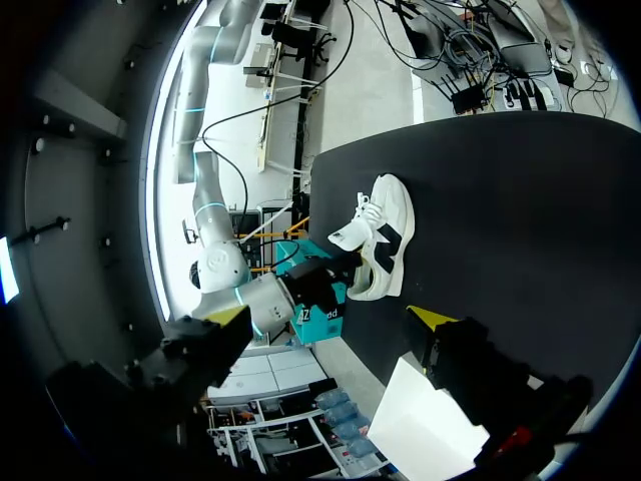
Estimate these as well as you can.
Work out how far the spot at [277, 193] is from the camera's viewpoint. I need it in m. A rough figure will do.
3.44 m

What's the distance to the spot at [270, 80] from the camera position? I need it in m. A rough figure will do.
2.54 m

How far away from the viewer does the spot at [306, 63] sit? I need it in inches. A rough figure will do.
120 in

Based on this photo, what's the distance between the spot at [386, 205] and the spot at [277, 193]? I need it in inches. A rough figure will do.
127 in

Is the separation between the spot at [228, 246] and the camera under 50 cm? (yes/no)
yes

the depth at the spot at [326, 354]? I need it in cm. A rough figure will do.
279 cm

